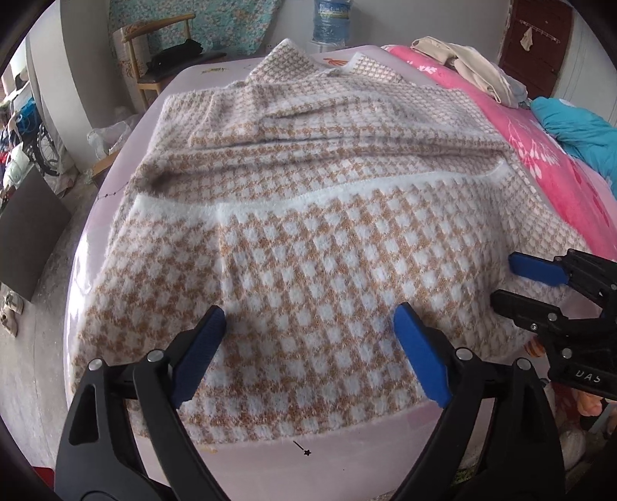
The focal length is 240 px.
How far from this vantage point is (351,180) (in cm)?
18.0

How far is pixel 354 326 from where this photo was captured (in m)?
0.112

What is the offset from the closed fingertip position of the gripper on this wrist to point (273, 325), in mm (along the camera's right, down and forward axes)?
(-18, 5, -17)

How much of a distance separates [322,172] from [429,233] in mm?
99

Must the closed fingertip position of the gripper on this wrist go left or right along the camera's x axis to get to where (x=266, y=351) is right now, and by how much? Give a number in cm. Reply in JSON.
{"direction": "left", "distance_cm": 2.1}

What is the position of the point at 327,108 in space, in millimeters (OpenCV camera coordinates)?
(17, -137, 209)

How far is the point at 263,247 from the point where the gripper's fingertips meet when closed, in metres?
0.043

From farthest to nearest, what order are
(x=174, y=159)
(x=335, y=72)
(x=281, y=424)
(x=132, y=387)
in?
1. (x=335, y=72)
2. (x=174, y=159)
3. (x=281, y=424)
4. (x=132, y=387)

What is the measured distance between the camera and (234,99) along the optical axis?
22.5 centimetres

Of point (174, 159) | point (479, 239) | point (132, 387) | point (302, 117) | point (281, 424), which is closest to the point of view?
point (132, 387)

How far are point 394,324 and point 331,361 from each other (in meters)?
0.036

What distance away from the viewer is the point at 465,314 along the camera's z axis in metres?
0.105

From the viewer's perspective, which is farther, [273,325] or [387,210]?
[387,210]

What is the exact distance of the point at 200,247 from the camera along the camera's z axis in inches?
5.33

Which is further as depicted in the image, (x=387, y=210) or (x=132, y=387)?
(x=387, y=210)

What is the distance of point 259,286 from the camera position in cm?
12.3

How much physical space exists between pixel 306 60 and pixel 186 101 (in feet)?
0.702

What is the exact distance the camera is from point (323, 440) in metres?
0.099

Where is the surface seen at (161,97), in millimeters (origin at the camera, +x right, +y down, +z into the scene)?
(-294, -295, 332)

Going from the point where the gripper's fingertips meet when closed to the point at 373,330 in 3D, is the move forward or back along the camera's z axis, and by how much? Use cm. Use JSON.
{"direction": "back", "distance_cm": 2.0}

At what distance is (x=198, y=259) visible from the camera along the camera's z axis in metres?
0.131

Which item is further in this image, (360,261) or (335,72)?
(335,72)

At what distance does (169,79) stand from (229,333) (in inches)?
44.33

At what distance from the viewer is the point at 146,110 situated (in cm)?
93.0

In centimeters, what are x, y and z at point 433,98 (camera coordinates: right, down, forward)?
(18.4, -22.2, 26.9)

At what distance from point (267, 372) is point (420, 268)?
0.095 metres

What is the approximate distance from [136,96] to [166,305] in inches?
66.68
